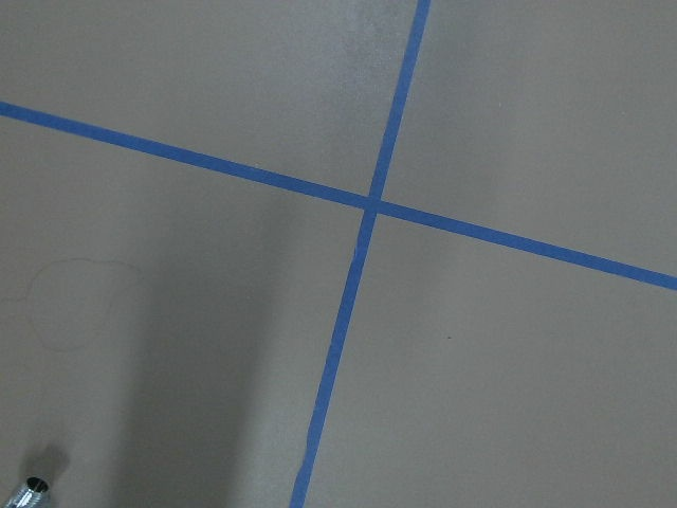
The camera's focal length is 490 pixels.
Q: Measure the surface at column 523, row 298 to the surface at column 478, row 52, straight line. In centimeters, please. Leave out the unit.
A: 19.8
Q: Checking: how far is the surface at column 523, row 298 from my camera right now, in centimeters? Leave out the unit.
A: 37.7
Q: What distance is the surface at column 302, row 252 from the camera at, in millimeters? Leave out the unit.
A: 371
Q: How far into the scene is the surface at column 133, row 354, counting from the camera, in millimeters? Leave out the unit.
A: 360
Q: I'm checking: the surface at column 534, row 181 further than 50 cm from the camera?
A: No.
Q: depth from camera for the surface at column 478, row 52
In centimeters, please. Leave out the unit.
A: 38.8
